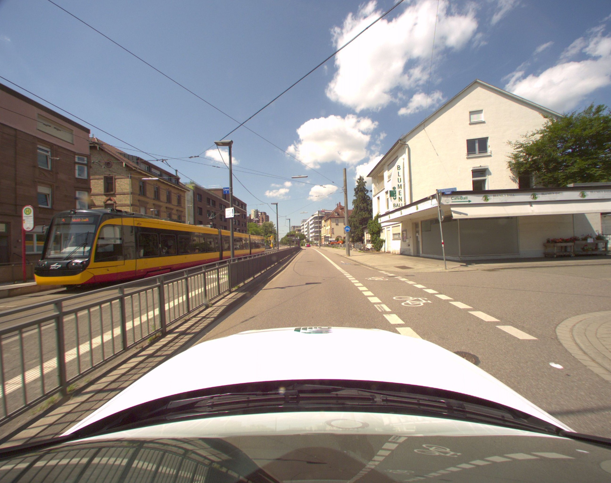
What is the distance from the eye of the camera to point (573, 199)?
11.1m

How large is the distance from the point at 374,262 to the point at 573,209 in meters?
9.96

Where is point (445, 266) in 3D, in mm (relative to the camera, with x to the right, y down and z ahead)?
(6864, 1318, 11590)

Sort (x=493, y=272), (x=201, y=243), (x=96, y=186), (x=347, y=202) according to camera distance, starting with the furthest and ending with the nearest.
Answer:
(x=96, y=186) > (x=347, y=202) > (x=201, y=243) > (x=493, y=272)

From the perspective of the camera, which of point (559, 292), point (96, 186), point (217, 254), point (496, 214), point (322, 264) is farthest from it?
point (96, 186)

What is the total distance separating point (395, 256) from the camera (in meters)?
19.9

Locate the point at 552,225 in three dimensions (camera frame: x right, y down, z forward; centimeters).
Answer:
(1411, -84, 1327)

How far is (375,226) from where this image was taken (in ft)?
92.3

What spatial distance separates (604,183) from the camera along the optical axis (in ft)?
214

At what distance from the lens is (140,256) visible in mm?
11387

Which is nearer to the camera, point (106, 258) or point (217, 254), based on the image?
point (106, 258)

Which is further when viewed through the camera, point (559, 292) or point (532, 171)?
point (532, 171)

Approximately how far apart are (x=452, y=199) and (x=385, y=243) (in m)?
15.0

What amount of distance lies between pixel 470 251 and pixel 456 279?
21.2 ft

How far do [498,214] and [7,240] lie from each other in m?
33.5

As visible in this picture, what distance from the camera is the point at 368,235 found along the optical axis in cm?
3326

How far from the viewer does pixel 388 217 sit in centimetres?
1834

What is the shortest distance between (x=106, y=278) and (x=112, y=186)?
32.8 metres

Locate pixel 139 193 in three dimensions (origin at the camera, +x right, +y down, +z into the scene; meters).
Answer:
(-23.93, -6.41, 32.18)

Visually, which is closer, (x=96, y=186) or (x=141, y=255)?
(x=141, y=255)

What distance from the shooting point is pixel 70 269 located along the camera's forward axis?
9.20m

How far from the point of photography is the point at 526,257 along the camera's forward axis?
13.2 metres

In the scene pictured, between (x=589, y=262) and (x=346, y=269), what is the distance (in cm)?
1119
